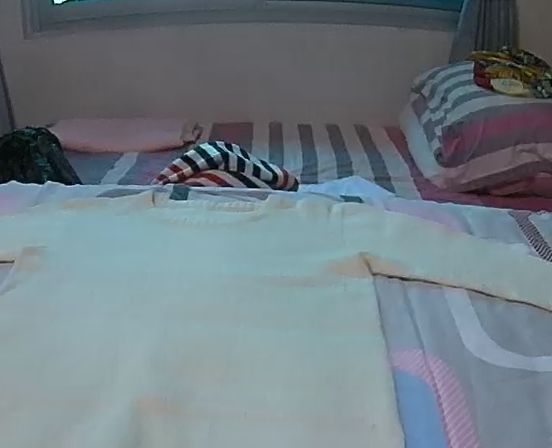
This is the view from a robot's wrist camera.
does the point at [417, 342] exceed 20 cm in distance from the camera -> yes
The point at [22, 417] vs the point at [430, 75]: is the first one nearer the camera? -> yes
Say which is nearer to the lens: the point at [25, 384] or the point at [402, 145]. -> point at [25, 384]
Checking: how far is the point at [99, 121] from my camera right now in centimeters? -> 216.5
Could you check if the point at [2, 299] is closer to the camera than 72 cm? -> yes
